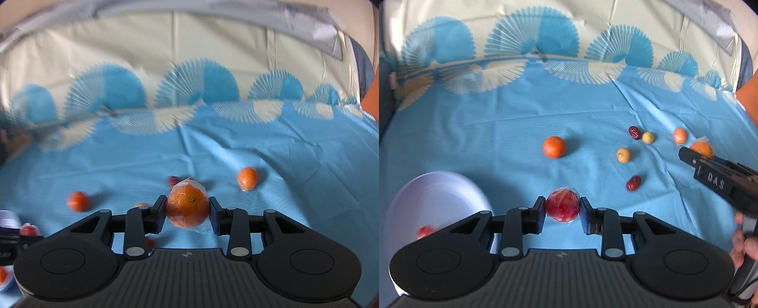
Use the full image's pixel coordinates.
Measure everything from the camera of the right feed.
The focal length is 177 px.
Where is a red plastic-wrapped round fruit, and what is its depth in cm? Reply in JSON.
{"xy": [563, 208], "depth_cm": 13.1}
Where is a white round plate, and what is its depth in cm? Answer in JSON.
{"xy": [436, 197], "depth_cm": 21.7}
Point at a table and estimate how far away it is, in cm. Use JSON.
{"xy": [512, 114], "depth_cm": 34.3}
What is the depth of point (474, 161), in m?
0.276
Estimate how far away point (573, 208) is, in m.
0.132
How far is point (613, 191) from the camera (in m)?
0.272
